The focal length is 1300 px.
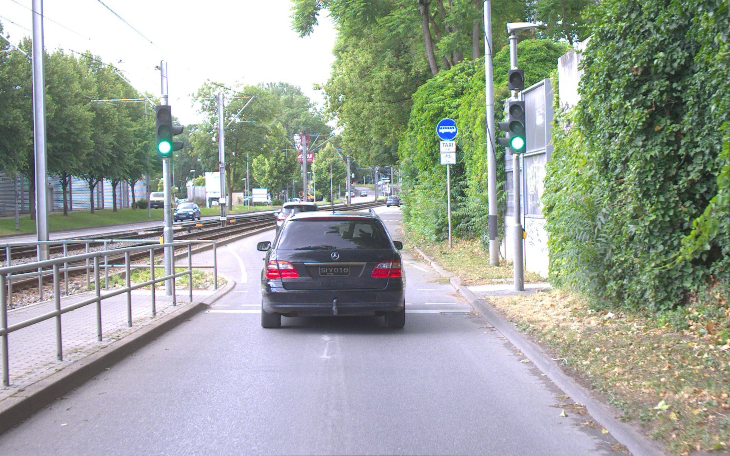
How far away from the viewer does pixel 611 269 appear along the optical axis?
49.0 feet

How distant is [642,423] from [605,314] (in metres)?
6.36

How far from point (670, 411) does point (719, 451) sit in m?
1.54

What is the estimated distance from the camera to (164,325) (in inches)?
626

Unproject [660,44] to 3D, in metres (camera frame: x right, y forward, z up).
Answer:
(3.04, 13.31, 1.82)

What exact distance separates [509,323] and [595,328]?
2157mm

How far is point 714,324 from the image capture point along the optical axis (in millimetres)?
12141

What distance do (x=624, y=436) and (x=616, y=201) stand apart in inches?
249

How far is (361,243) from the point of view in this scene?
15601 mm

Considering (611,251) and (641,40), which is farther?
(611,251)

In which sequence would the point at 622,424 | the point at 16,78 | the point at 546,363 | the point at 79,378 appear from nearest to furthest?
the point at 622,424 → the point at 79,378 → the point at 546,363 → the point at 16,78

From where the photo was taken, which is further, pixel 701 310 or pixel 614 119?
pixel 614 119

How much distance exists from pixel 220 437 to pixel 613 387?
127 inches

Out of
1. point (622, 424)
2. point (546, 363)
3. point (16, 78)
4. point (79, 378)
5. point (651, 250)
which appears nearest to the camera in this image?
point (622, 424)

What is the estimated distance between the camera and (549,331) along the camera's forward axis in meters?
14.4

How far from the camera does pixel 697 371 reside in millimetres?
10358

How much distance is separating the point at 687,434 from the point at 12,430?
4.34 metres

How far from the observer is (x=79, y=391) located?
34.2 feet

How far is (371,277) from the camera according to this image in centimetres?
1454

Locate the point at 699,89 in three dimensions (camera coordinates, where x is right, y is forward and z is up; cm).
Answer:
(335, 1295, 132)

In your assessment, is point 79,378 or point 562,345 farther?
point 562,345

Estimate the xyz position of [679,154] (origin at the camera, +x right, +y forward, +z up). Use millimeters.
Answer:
(3191, 13134, 688)

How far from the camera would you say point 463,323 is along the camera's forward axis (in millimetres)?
17699
